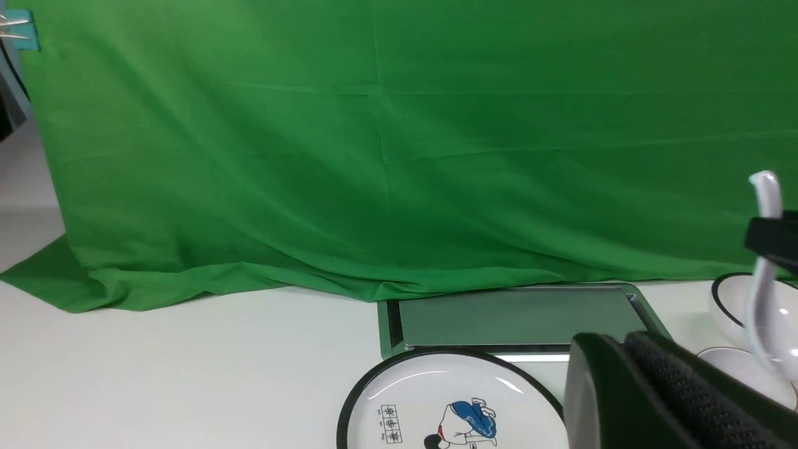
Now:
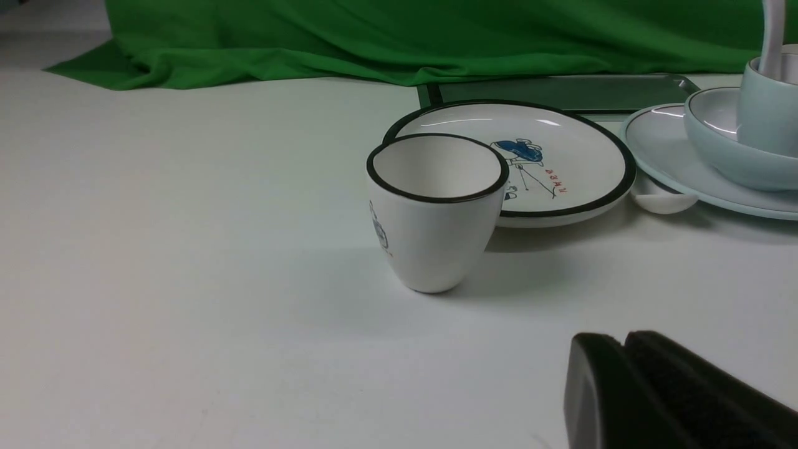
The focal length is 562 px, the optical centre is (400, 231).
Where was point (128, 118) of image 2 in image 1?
[81, 361]
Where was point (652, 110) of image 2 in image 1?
hidden
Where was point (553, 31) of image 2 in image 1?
[510, 248]
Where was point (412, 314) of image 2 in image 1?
out of view
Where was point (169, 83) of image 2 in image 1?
[126, 304]
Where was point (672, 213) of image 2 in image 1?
out of view
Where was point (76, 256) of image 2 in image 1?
out of view
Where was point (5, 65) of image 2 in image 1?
out of view
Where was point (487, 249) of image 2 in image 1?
out of view
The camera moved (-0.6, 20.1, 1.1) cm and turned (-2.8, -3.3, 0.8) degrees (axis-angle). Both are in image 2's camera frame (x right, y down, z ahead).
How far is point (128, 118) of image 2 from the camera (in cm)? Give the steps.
Match in image 1: (81, 361)
Lens distortion: small
Corrected for the turn = (81, 361) rotated by (2.8, 3.3, -0.8) degrees = (127, 333)
Shift in y = 333 - 118 = 215 px
Pixels from centre = 333 - 231 = 102 px
Depth = (focal length · move down - pixels from centre · move ahead) / shift = (562 · 20.1 - 102 · 1.1) / 215 = (11296.2 - 112.2) / 215 = 11184 / 215 = 52.0 cm
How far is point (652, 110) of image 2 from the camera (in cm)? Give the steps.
Match in image 1: hidden, so can't triangulate
Depth by eye ≈ 49.0 cm
